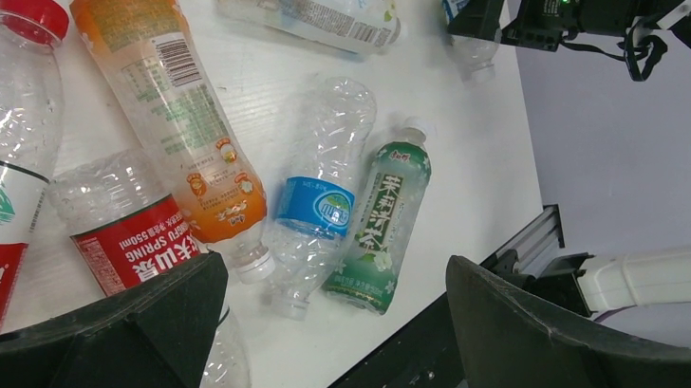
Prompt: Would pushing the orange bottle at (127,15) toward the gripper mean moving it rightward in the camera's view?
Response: Yes.

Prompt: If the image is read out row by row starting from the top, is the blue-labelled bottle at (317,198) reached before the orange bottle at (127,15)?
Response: No.

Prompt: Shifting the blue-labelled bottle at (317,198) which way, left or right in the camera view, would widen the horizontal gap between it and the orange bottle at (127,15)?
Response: Right.

